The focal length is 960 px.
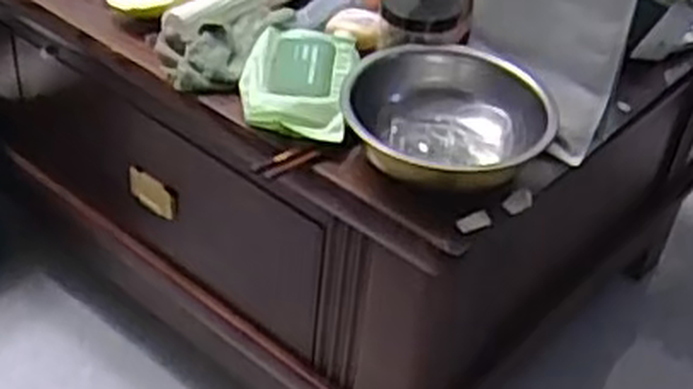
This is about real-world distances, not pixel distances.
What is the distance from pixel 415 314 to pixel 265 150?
21.5cm

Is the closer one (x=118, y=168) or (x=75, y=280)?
(x=118, y=168)

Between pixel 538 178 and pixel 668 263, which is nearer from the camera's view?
pixel 538 178

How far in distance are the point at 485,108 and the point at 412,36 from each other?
10.5 centimetres

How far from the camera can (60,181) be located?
1289 millimetres

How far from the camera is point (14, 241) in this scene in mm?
1334

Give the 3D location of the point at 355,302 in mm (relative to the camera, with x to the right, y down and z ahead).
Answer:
(9, 110, 978)

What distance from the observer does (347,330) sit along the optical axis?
101.2 centimetres

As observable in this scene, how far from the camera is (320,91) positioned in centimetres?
94.3

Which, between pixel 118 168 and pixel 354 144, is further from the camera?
pixel 118 168

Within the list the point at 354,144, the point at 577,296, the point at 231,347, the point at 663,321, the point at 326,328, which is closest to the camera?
the point at 354,144

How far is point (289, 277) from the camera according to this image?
3.369 feet

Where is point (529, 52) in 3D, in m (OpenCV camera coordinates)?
(0.185, -0.144, 0.985)

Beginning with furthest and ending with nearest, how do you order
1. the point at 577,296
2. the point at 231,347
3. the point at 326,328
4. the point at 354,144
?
the point at 577,296 > the point at 231,347 > the point at 326,328 > the point at 354,144

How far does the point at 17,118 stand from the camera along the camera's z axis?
131.6 cm

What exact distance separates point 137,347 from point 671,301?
0.84 m

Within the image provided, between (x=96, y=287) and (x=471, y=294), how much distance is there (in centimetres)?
57.0

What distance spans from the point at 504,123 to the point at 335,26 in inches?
9.64

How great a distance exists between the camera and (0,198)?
1.30m

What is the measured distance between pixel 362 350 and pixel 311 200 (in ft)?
0.61

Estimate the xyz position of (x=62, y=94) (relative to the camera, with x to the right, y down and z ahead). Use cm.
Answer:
(-35.4, -12.4, 119.4)

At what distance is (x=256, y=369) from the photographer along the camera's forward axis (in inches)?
44.68

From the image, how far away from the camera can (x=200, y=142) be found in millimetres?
1015
